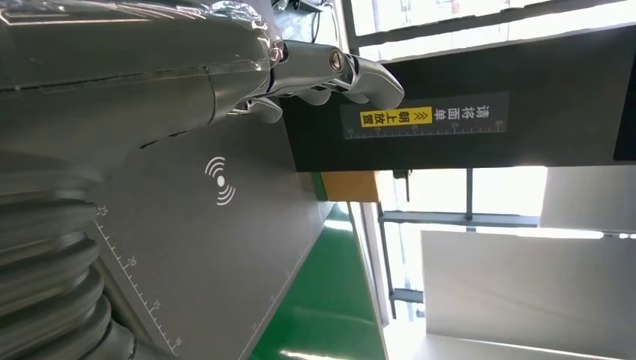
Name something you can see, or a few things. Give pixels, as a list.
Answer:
- dark plate (226,247)

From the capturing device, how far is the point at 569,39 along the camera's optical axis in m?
0.263

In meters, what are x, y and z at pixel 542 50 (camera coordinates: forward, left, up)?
(0.273, -0.191, 0.112)

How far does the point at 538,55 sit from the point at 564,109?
54 mm

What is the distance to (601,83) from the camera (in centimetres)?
26.8

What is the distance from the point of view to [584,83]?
0.272 meters

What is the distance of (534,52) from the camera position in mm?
275

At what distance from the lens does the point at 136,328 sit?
218 mm

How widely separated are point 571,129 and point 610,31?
8.0cm

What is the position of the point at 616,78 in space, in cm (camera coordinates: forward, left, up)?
(26.3, -24.4, 8.6)

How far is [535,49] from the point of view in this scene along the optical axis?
0.274 meters

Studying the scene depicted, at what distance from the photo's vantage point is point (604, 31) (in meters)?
0.254

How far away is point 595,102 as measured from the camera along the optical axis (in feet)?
0.901
